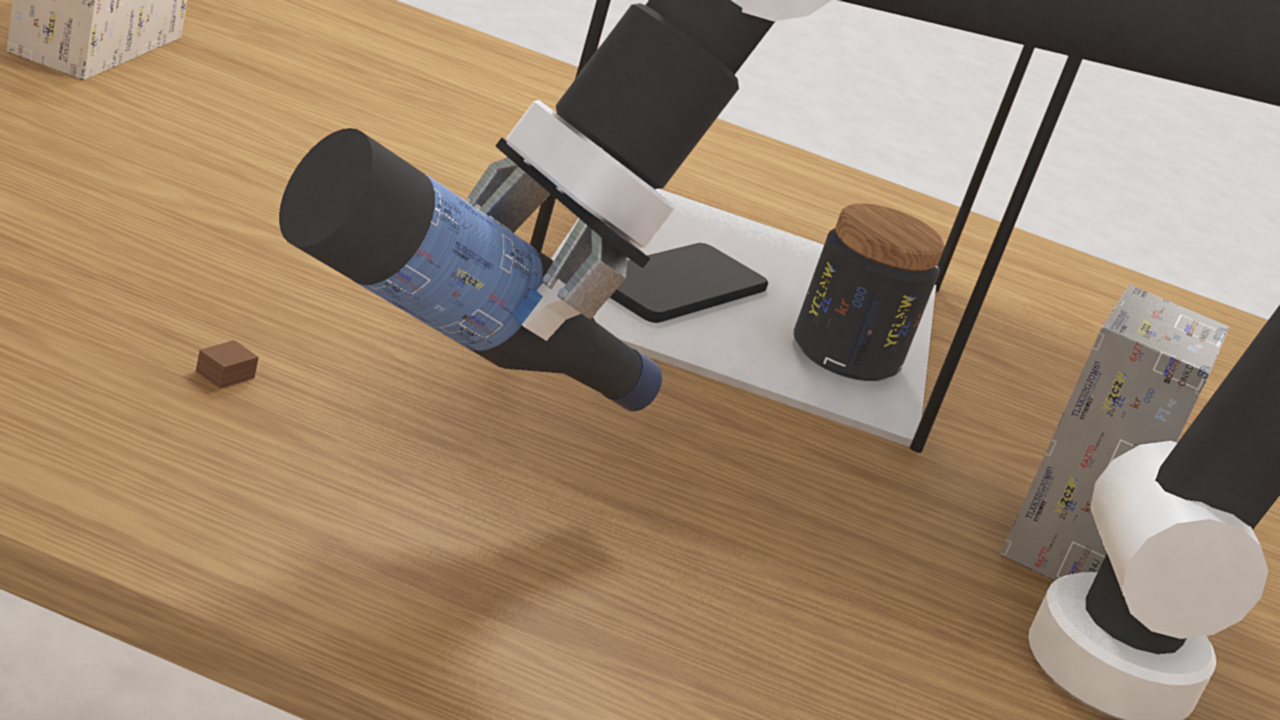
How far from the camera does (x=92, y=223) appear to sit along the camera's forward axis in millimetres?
1087

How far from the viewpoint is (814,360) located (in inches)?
46.61

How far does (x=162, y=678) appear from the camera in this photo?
1765 millimetres

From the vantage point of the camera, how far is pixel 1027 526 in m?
1.02

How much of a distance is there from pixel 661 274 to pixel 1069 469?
0.34 m

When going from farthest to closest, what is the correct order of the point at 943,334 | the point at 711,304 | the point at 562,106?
1. the point at 943,334
2. the point at 711,304
3. the point at 562,106

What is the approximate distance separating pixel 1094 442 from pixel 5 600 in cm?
123.9

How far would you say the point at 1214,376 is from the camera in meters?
1.38

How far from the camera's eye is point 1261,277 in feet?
12.76

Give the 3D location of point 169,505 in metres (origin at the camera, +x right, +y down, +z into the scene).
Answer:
(-0.230, 0.071, 0.852)

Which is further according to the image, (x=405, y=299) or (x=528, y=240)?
(x=528, y=240)

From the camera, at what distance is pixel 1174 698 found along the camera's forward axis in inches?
35.79

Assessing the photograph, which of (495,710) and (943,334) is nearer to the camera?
(495,710)

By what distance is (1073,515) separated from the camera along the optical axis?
39.73 inches

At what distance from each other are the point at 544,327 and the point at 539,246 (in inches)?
11.51

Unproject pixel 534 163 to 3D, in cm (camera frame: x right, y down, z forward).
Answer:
(-5.1, -9.5, 84.0)

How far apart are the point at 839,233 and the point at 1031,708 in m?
0.37
